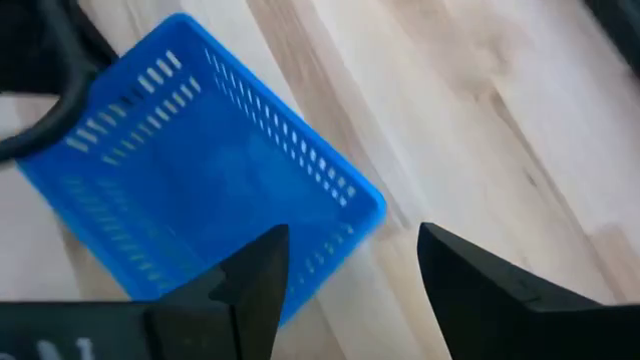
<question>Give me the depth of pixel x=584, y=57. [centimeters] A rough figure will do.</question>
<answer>23 cm</answer>
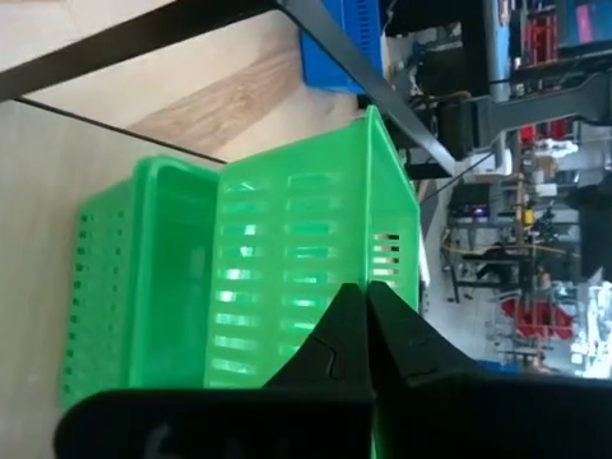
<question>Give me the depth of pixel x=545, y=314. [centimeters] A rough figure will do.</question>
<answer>455 cm</answer>
